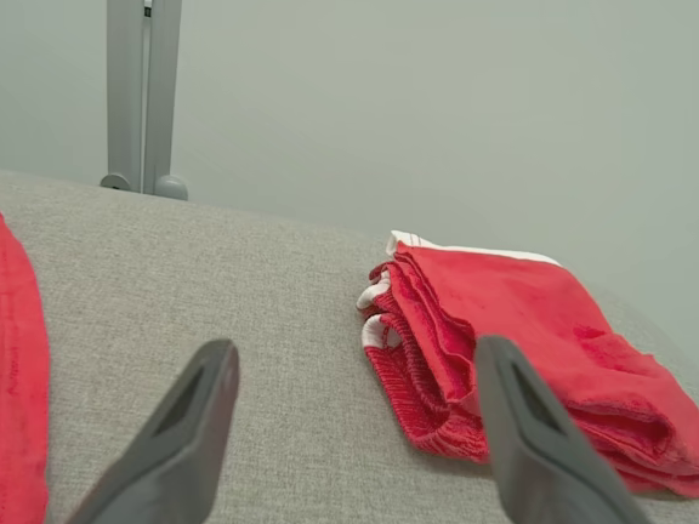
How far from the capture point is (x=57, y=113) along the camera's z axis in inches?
27.09

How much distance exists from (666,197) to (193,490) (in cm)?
84.8

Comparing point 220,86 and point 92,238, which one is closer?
point 92,238

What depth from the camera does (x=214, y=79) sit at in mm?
695

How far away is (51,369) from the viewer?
238mm

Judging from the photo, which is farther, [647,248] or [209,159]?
[647,248]

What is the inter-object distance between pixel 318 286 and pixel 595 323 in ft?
0.533

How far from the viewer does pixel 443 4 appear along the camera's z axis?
67.1 centimetres

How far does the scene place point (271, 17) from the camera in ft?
2.186

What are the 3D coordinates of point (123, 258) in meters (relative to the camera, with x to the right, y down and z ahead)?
(-0.124, -0.002, 0.326)

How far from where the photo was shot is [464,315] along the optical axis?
0.266m

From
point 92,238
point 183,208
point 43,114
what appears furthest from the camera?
point 43,114

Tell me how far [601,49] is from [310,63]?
33.2 centimetres

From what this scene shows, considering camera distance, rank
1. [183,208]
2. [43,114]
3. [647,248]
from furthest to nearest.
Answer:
1. [647,248]
2. [43,114]
3. [183,208]

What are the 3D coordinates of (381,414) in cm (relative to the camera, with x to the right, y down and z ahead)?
(1.4, 6.9, 26.6)

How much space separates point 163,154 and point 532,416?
70.5cm

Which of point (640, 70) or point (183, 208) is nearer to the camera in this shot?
point (183, 208)

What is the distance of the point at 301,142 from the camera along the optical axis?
2.415 ft

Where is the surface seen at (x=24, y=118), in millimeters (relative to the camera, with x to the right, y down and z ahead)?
(-373, -165, 686)

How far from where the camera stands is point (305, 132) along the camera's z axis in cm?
73.0

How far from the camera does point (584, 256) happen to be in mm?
835

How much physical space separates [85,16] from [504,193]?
0.528m

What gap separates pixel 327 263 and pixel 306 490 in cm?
18.4
